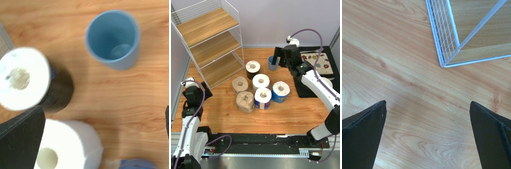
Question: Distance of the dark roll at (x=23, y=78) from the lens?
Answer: 13.1 inches from the camera.

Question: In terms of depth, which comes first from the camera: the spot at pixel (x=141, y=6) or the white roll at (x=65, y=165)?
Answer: The white roll at (x=65, y=165), by the look of it.

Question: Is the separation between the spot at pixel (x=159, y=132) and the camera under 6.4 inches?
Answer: nope

